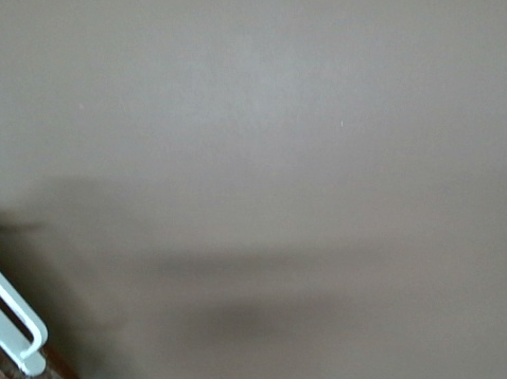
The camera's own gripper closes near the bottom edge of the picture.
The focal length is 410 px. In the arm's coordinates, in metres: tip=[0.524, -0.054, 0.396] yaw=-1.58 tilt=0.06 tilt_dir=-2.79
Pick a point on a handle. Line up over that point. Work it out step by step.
Handle: pixel (0, 291)
Going straight down, the gripper lands at: (255, 210)
Offset right in the picture ≈ -0.248 m
Offset up in the picture ≈ -0.050 m
Picture right, in the arm's axes = (cos(yaw), sin(yaw)) = (cos(-1.58), sin(-1.58)) = (-0.009, -1.000)
Picture up, in the arm's axes = (-sin(yaw), cos(yaw)) = (1.000, -0.009)
Move = offset right · picture right + offset up · picture up = -0.248 · (-0.009, -1.000) + (-0.050) · (1.000, -0.009) = (-0.048, 0.248) m
Target = tip + move = (0.524, -0.054) + (-0.048, 0.248) = (0.476, 0.194) m
Length of the move = √((-0.048)² + 0.248²) = 0.253 m
Lined up before moving (within 0.02 m)? 0.253 ≥ 0.02, so no
